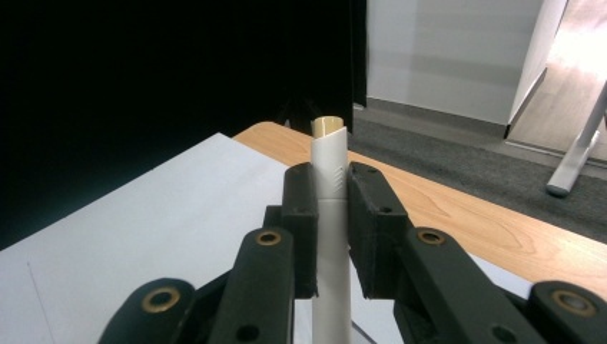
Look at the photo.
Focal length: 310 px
> Is the spot at pixel (543, 50) further back in the scene than the spot at pixel (186, 171)? (Y/N)
Y
> Can you tell how far the spot at pixel (584, 76) is from the camera?
roughly 1.76 m
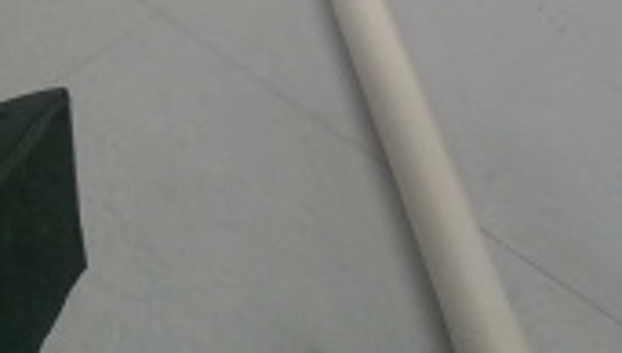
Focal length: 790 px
> Can you tell how far the spot at pixel (565, 278) is from the camera?
roughly 0.17 m
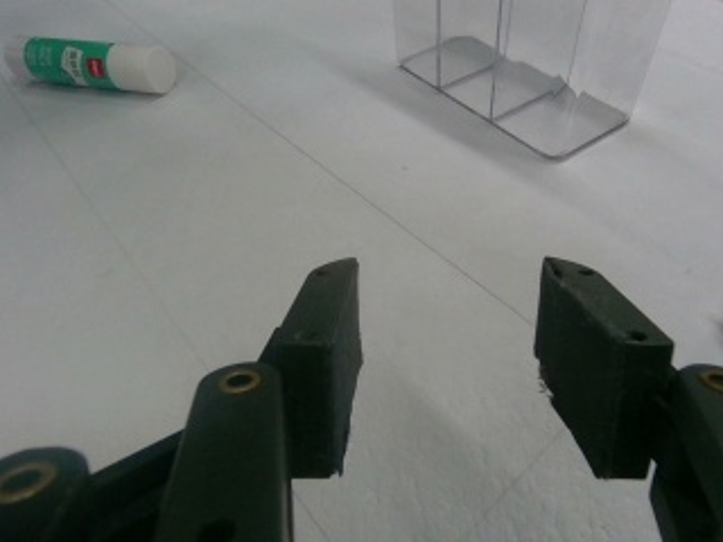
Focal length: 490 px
> Can you tell how far the spot at pixel (708, 346) is from the camera?
roughly 0.15 m
